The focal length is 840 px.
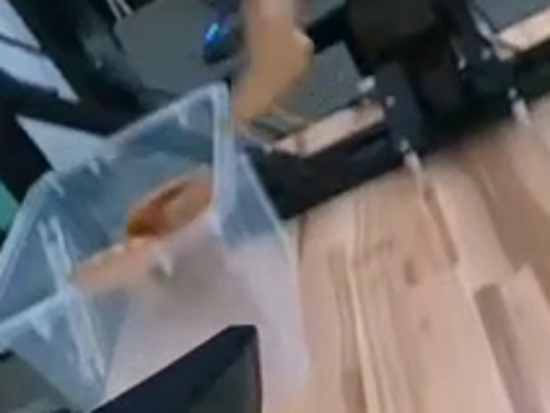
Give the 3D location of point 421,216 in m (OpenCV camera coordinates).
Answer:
(0.123, 0.009, 0.691)

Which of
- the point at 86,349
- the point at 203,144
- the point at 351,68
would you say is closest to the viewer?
the point at 86,349

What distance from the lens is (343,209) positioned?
2.527 ft

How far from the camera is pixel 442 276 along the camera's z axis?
0.609 meters

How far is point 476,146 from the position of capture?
28.92 inches

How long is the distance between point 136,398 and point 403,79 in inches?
28.91

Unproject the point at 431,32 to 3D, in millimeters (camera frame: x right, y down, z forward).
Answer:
(139, -153, 728)

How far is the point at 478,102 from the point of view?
75.5 centimetres

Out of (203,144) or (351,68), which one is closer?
(203,144)

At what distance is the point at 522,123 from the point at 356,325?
254mm

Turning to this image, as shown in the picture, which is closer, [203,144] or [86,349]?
[86,349]

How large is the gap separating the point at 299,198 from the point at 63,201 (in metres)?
0.210

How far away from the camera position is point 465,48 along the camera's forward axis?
0.756 meters

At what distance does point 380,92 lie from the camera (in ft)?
2.695

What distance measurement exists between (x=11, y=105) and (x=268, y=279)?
0.950ft

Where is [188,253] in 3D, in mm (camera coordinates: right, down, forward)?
(-50, 28, 526)

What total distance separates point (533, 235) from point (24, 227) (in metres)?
0.397

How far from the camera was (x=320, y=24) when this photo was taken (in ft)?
3.648

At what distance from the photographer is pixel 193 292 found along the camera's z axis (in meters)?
0.548

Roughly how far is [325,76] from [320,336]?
1.651 feet

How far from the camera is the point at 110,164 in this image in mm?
776

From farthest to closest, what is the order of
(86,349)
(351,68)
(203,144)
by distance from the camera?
(351,68)
(203,144)
(86,349)
